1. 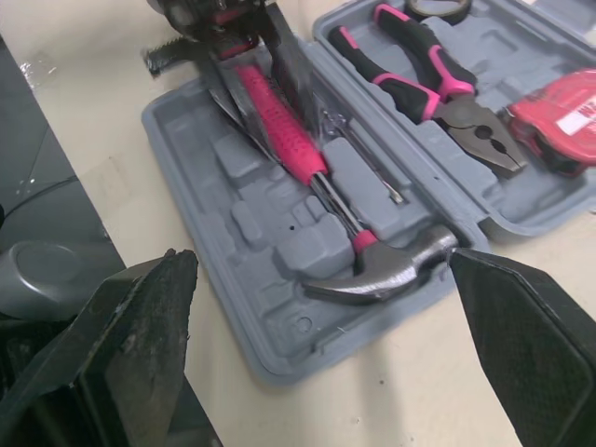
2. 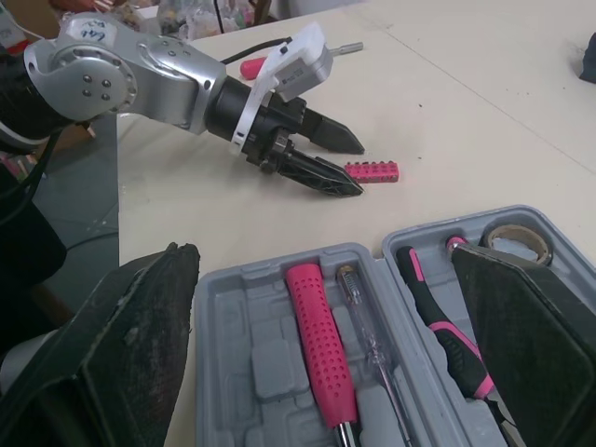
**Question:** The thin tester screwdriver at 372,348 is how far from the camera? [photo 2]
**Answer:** 0.212 metres

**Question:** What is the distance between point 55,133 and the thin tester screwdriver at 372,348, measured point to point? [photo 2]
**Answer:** 0.291 metres

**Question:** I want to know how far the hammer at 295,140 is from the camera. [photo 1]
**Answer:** 0.205 metres

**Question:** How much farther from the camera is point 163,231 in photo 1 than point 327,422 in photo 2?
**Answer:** 0.028 metres

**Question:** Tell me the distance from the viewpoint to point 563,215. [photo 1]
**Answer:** 0.175 metres

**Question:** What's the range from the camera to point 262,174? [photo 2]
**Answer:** 0.340 metres

